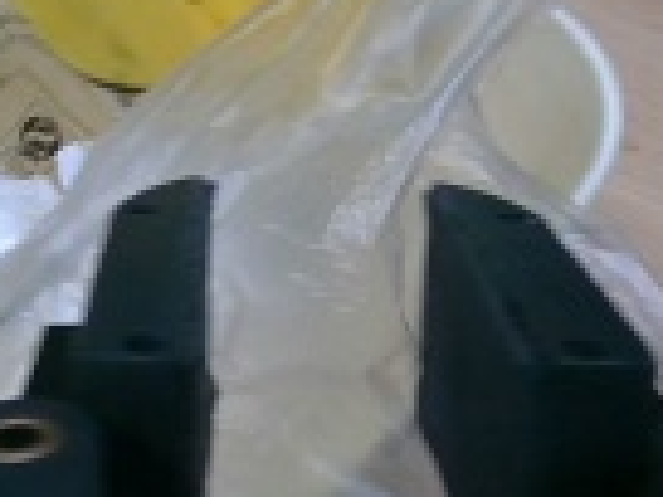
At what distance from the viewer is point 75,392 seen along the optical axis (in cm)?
7.4

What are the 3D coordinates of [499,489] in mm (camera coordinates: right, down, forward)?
(13, 18, 84)

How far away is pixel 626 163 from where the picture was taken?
1.051 feet

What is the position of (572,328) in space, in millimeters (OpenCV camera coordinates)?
(18, 6, 81)

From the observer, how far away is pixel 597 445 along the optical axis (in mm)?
78

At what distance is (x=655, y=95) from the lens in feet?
1.101

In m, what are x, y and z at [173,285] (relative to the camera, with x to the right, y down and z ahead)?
(-0.013, 0.003, 0.086)

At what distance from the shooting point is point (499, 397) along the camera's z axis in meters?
0.083

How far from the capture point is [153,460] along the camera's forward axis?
0.076 m

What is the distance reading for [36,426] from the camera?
0.228ft

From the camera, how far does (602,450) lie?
7.8 centimetres

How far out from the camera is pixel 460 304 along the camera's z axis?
0.309ft
